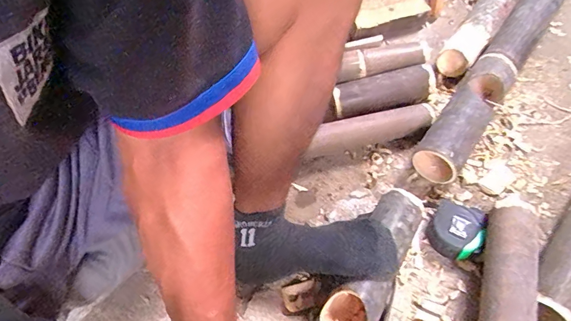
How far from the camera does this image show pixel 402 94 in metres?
0.70

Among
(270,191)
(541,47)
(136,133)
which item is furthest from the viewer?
(541,47)

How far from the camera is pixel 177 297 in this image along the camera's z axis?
1.026 feet

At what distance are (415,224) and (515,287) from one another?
0.445 ft

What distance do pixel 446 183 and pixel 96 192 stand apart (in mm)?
508

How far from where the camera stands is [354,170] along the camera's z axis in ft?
2.25

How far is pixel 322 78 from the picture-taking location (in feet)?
1.19

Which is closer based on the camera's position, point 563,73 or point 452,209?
point 452,209

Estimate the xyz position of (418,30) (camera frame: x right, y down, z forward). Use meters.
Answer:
(0.274, -0.269, 0.806)

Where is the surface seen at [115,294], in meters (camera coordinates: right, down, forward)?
(-0.238, 0.187, 0.545)

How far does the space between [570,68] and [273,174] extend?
2.289 feet

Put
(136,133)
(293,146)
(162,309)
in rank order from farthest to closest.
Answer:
(162,309), (293,146), (136,133)

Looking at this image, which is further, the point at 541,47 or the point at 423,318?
the point at 541,47

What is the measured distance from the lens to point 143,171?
312 mm

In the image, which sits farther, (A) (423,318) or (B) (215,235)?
(A) (423,318)

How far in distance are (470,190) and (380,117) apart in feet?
0.63

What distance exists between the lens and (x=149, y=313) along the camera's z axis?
1.774 ft

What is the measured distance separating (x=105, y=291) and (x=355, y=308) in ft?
1.04

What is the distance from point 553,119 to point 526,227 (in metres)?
0.32

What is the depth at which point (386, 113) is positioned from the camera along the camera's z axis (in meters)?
0.69

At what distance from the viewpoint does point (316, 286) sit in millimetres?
547

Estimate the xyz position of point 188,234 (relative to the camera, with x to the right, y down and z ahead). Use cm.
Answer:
(-7.6, 5.8, 30.9)

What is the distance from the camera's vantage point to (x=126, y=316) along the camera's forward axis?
535 millimetres
